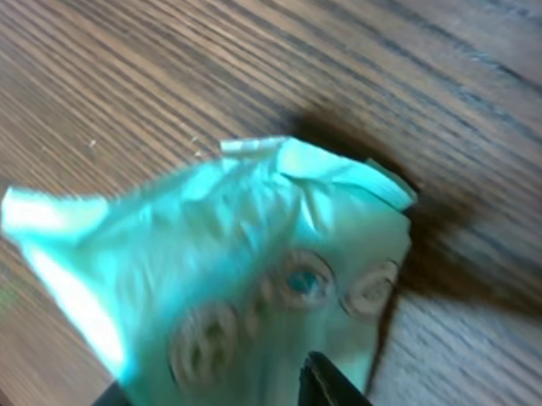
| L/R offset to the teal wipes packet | Left: 0.002 m. |
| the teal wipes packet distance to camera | 0.083 m. |
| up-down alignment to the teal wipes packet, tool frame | Up: 0.025 m. |
